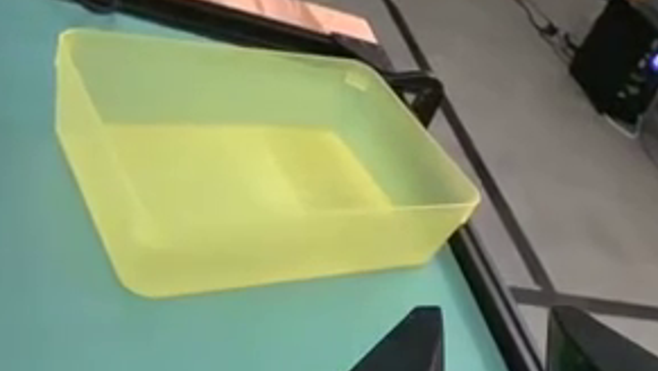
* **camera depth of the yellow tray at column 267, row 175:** 560 mm.
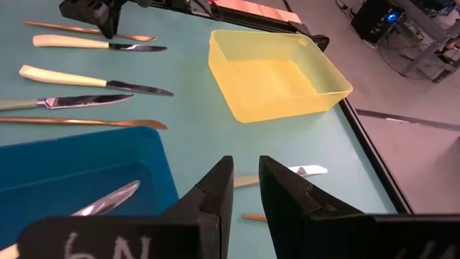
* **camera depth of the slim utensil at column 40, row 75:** 336 mm.
